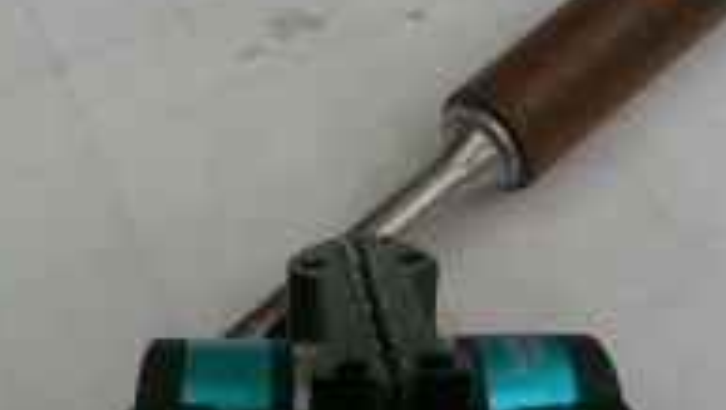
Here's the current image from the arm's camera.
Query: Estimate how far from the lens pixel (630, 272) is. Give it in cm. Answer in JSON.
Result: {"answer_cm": 11.9}
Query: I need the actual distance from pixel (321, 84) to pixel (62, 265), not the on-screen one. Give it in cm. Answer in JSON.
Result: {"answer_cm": 5.1}
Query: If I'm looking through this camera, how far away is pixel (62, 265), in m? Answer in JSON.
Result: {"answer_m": 0.119}
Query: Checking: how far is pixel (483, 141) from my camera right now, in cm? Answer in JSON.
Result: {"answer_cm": 11.8}
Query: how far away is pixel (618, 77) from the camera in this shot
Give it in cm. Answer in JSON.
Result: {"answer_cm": 12.4}
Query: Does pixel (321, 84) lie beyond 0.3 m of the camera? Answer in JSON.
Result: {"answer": false}
